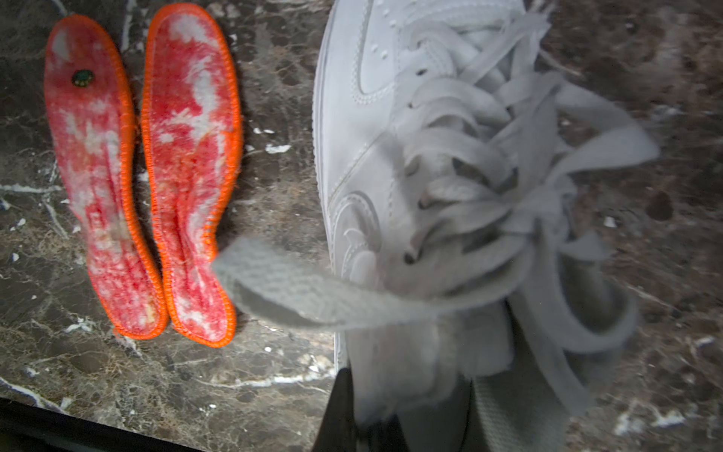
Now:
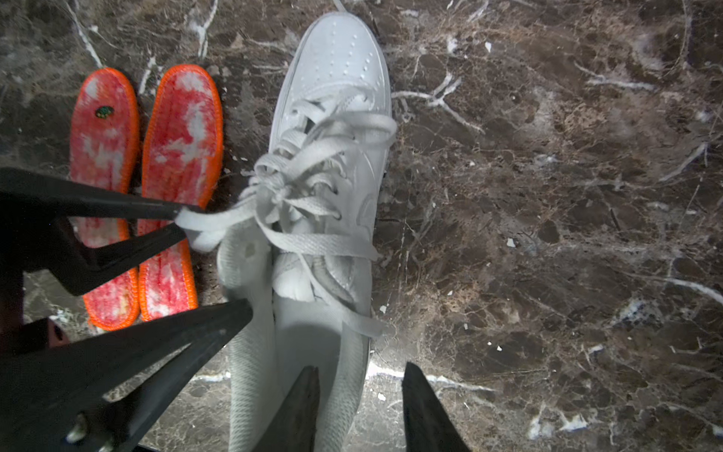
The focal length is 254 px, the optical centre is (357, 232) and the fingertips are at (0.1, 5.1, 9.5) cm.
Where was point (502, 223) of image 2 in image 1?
[600, 198]
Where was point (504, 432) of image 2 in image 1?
[587, 429]
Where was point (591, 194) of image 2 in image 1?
[720, 156]
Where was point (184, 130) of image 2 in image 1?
[189, 98]
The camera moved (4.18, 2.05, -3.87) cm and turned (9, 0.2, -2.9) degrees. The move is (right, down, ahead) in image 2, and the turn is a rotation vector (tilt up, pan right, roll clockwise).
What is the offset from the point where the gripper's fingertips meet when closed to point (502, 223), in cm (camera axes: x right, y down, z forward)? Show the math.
Same point in image 1: (600, 198)
Lens distortion: small
Corrected for the turn = (600, 198) rotated by (-9, -0.2, 2.9) degrees = (598, 250)
Disparity in x = 598 − 502 = 96 px
Pixels from centre = 598 − 357 = 241 px
Depth = (focal length × move right − pixels from centre × move ahead) / disparity = (254 × 4.18 − 241 × (-3.87)) / 96 = (1061.72 − (-932.67)) / 96 = 1994.39 / 96 = 20.8 cm
Right of the camera = (x − centre x) × depth / focal length = (502 − 357) × 20.8 / 254 = 11.9 cm
Down from the camera = (y − centre y) × depth / focal length = (223 − 232) × 20.8 / 254 = -0.7 cm
Offset = (right, down, depth) − fingertips = (11.9, -0.7, 20.8) − (0.1, 5.1, 9.5) = (11.8, -5.8, 11.3) cm
Is that point where the fingertips would close? no
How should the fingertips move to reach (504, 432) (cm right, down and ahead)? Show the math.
Same point in image 1: (587, 429)
Lens distortion: small
Corrected for the turn = (587, 429) rotated by (-9, -0.2, 2.9) degrees = (609, 516)
Disparity in x = 609 − 504 = 105 px
Pixels from centre = 609 − 357 = 252 px
Depth = (focal length × move right − pixels from centre × move ahead) / disparity = (254 × 4.18 − 252 × (-3.87)) / 105 = (1061.72 − (-975.24)) / 105 = 2036.96 / 105 = 19.4 cm
Right of the camera ≈ 11.3 cm
Down from the camera ≈ 14.3 cm
Offset = (right, down, depth) − fingertips = (11.3, 14.3, 19.4) − (0.1, 5.1, 9.5) = (11.2, 9.2, 9.9) cm
Is that point where the fingertips would close? no
